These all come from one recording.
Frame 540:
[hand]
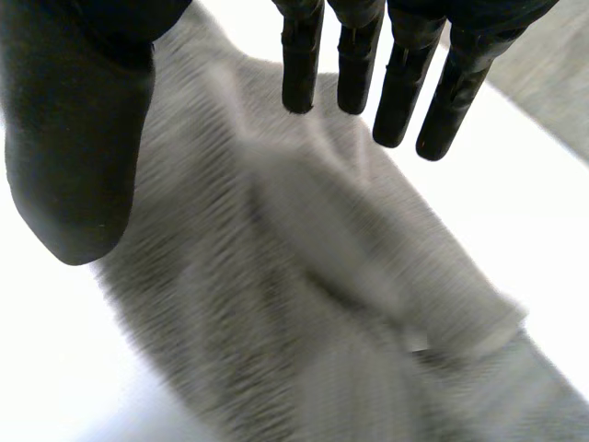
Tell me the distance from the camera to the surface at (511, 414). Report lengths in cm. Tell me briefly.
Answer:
Approximately 20 centimetres.
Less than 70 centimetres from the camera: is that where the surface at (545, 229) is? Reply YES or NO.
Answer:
YES
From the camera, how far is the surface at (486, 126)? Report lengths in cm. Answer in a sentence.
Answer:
That's 50 centimetres.
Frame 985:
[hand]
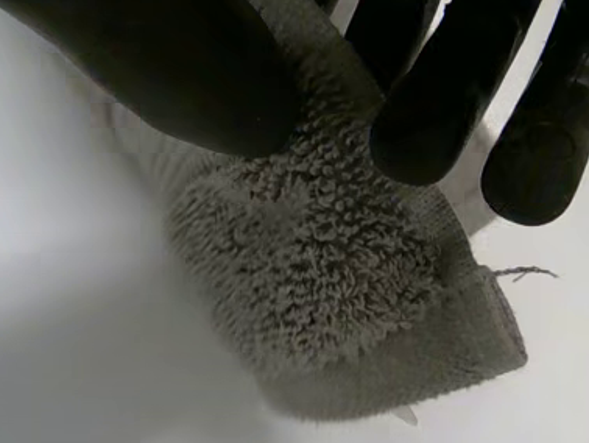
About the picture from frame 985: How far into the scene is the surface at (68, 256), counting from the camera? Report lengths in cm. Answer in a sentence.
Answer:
Its depth is about 25 centimetres.
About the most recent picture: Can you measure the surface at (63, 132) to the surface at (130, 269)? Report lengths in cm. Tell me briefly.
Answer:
Roughly 6 centimetres.
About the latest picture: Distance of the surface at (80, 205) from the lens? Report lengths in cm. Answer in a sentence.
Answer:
Its depth is about 25 centimetres.
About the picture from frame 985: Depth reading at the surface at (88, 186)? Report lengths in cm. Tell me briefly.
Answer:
Close to 26 centimetres.
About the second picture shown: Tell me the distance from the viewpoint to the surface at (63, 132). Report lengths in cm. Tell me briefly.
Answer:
26 centimetres, roughly.
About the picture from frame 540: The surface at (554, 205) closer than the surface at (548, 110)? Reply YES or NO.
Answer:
YES
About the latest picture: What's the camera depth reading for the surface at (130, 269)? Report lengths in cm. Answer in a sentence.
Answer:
The depth is 25 centimetres.
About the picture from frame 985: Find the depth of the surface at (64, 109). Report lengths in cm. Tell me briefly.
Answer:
Maybe 26 centimetres.
